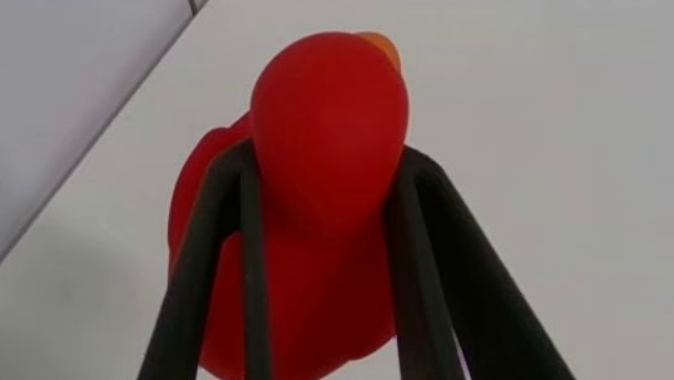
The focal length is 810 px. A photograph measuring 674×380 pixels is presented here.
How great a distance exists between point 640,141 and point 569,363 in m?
0.09

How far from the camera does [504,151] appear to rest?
0.32 meters

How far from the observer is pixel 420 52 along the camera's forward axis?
34.7cm

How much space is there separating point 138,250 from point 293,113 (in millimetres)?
207

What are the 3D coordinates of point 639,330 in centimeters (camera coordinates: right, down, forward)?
(10.2, 4.8, 28.3)

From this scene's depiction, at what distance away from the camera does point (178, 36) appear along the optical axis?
371 mm

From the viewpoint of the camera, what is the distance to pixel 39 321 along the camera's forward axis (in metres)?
0.30

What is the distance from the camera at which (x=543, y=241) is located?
301mm

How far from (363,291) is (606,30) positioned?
24.8 centimetres

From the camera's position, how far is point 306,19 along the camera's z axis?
1.183ft

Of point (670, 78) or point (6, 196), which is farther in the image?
point (670, 78)

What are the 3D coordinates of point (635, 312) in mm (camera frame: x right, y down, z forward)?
(102, 42, 286)

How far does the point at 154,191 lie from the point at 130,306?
0.05m

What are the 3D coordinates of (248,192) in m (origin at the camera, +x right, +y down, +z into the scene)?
(-0.014, 0.000, 0.122)

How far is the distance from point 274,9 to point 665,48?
0.538ft

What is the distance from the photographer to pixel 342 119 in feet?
0.39

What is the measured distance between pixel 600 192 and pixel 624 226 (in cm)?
1.6

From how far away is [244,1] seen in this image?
0.37 meters

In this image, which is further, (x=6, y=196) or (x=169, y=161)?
(x=169, y=161)

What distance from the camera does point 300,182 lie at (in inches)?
4.80
